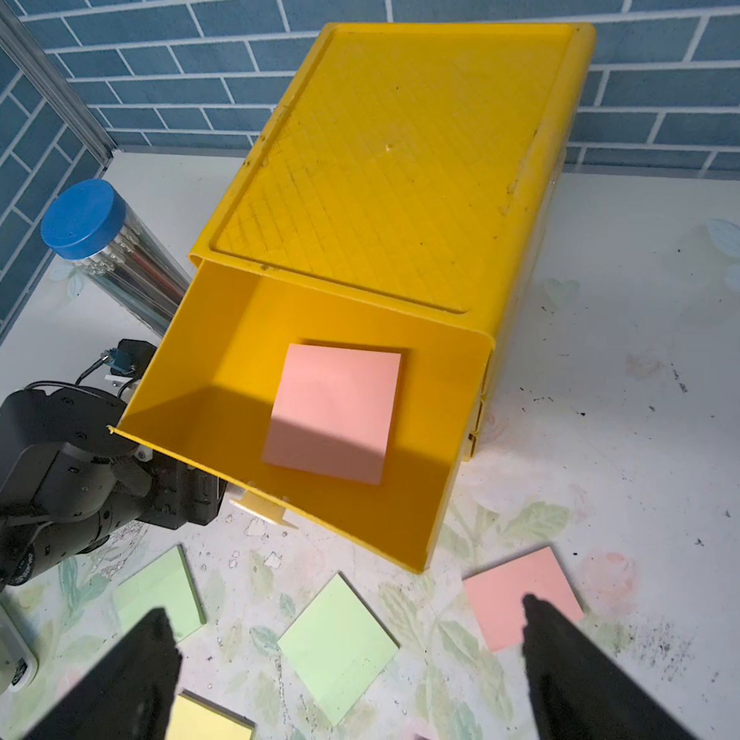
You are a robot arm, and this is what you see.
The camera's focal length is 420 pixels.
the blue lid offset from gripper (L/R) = Left by 21 cm.
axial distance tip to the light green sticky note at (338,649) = 16 cm.
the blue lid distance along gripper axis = 29 cm.
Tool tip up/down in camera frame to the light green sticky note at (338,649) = Down.
